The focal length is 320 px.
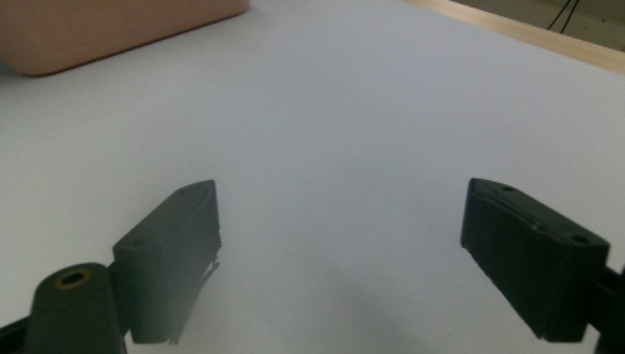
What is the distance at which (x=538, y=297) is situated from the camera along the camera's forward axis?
0.071 metres

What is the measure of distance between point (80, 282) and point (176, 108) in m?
0.216

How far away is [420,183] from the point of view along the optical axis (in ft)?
0.642

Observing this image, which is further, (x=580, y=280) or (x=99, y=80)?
(x=99, y=80)

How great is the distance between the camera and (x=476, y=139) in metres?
0.221

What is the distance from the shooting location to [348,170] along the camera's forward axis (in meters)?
0.204

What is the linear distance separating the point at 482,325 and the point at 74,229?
8.50 inches

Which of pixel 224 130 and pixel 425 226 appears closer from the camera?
pixel 425 226

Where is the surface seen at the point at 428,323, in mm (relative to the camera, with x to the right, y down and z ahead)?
(52, 65, 142)

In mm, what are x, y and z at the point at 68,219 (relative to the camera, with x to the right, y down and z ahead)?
(-141, 25, 184)

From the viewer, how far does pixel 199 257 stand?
0.084m

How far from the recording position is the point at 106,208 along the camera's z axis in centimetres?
18.9

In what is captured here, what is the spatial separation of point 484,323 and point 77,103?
31.9 cm

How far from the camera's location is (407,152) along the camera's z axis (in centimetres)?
21.4

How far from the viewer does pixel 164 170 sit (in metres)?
0.208

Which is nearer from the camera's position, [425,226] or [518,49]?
[425,226]

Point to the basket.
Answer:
[111,28]

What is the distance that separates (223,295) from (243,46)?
0.827 ft
